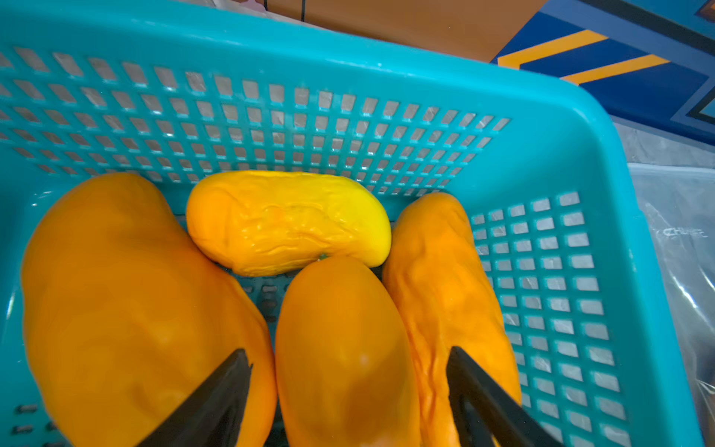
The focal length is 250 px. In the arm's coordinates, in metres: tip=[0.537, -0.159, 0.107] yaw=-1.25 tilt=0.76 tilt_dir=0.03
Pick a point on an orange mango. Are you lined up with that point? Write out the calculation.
Orange mango: at (340, 309)
Going straight down, the gripper lands at: (347, 358)
Gap right in the picture ~ -0.002 m
Gap up in the picture ~ 0.017 m
Picture right, in the arm's axes = (cos(yaw), sin(yaw)) = (cos(-1.25), sin(-1.25)) = (0.315, -0.949)
Picture up, in the arm's axes = (-sin(yaw), cos(yaw)) = (0.949, 0.315)
Move = gap right * picture right + gap up * picture up = -0.002 * (0.315, -0.949) + 0.017 * (0.949, 0.315) = (0.016, 0.007) m
New position = tip + move = (0.537, -0.159) + (0.016, 0.007) = (0.553, -0.152) m
Length of the move = sqrt(0.016**2 + 0.007**2) = 0.017 m
Lined up (within 0.02 m)? 0.017 < 0.02, so yes
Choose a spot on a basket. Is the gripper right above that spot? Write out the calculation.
Basket: at (561, 116)
Going straight down, the gripper lands at: (347, 358)
Gap right in the picture ~ 0.106 m
Gap up in the picture ~ 0.104 m
Picture right, in the arm's axes = (cos(yaw), sin(yaw)) = (cos(-1.25), sin(-1.25)) = (0.315, -0.949)
Picture up, in the arm's axes = (-sin(yaw), cos(yaw)) = (0.949, 0.315)
Move = gap right * picture right + gap up * picture up = 0.106 * (0.315, -0.949) + 0.104 * (0.949, 0.315) = (0.132, -0.068) m
New position = tip + move = (0.537, -0.159) + (0.132, -0.068) = (0.669, -0.227) m
Length of the move = sqrt(0.132**2 + (-0.068)**2) = 0.148 m
Lined up (within 0.02 m)? 0.148 >= 0.02, so no
